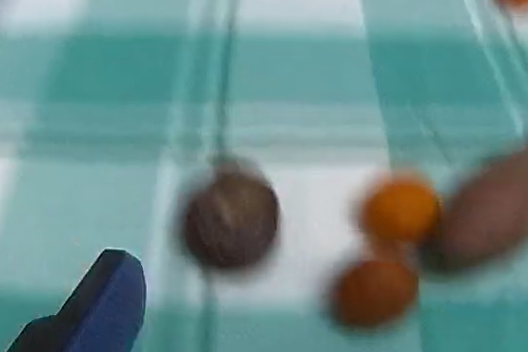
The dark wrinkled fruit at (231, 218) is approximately 40 millimeters in width.
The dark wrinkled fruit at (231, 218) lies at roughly 220 millimeters from the camera.
